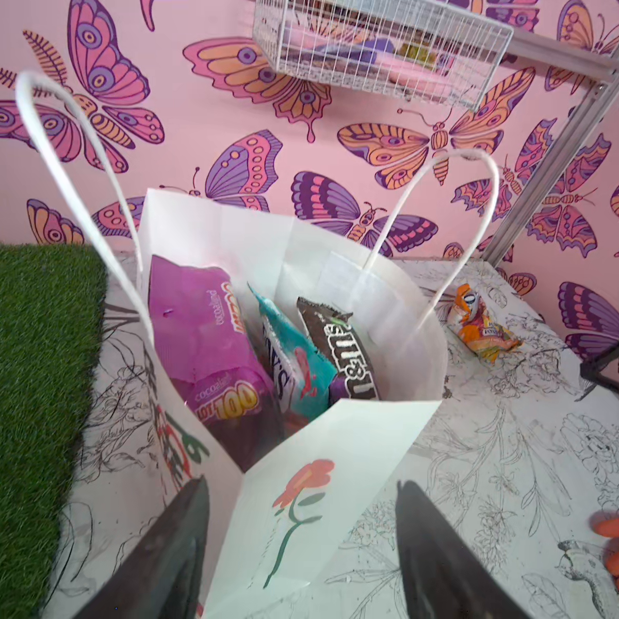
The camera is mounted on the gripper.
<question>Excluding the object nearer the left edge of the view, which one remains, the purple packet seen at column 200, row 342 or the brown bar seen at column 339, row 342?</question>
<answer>the brown bar</answer>
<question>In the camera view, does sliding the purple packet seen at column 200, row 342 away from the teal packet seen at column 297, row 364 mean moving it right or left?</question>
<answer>left</answer>
